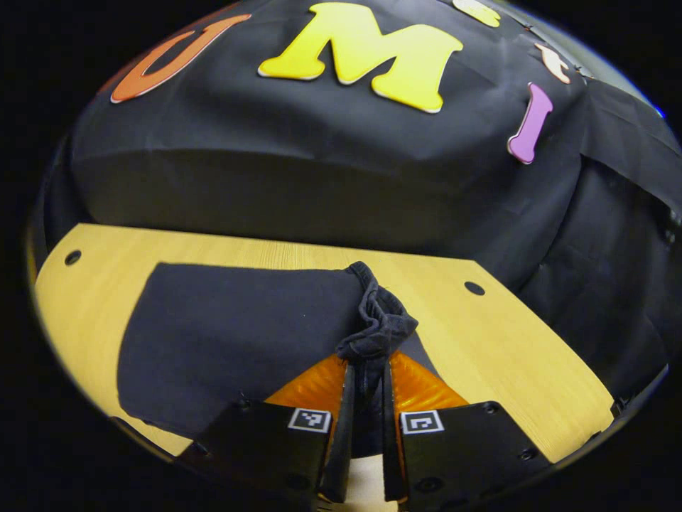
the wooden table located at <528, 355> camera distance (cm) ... 23.6
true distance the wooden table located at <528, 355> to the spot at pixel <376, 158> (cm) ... 45.3
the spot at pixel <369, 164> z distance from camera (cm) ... 35.0
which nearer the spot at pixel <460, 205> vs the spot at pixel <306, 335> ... spot at pixel <306, 335>
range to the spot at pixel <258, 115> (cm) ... 26.9
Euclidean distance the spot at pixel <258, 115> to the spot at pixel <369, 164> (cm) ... 20.7
